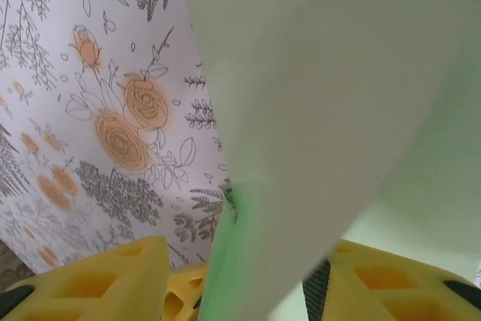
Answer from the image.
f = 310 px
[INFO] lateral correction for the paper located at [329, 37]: Right.
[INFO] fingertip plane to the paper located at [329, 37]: 0.9 inches.
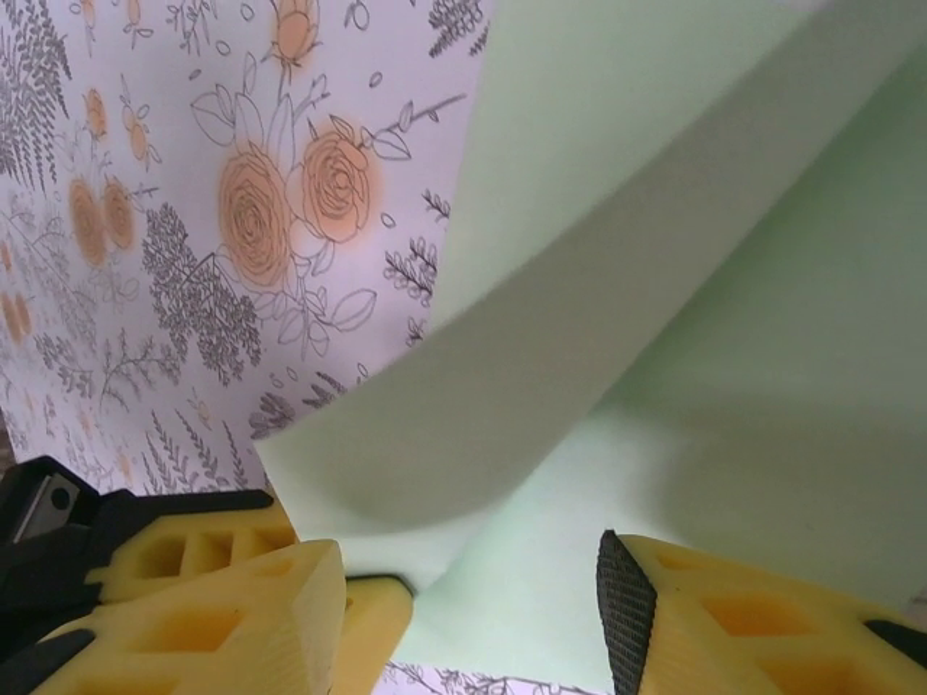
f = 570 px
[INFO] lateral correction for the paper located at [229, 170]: Left.
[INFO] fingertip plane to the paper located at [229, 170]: 4.2 inches.
